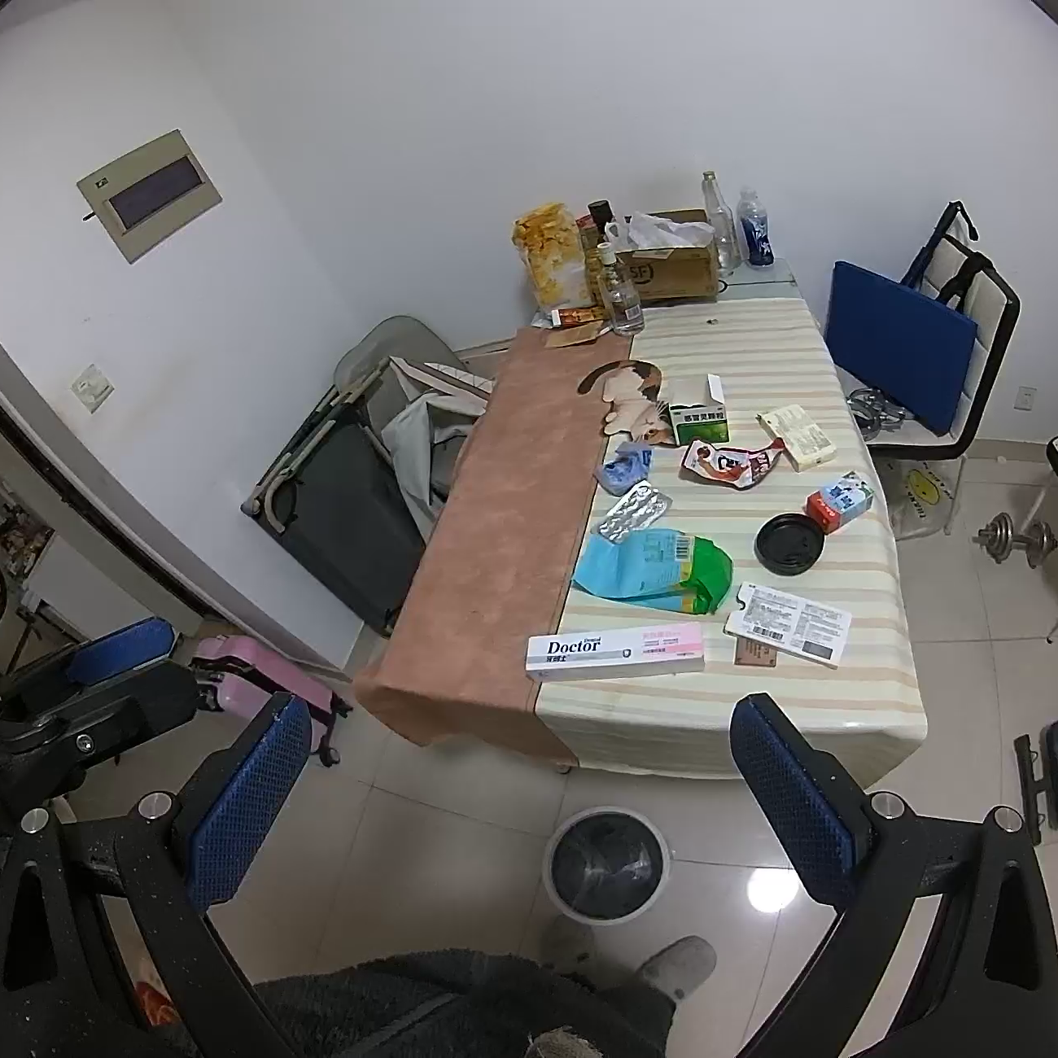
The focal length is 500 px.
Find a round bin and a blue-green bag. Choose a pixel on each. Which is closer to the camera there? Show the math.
Round bin: pixel (608, 865), depth ≈ 98.6 cm
Blue-green bag: pixel (653, 570), depth ≈ 60.3 cm
Compare the depths: 60.3 < 98.6
Answer: blue-green bag
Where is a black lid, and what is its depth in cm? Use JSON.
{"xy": [789, 544], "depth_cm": 57.4}
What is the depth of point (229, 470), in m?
1.184
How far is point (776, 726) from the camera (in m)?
0.089
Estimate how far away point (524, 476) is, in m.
0.839
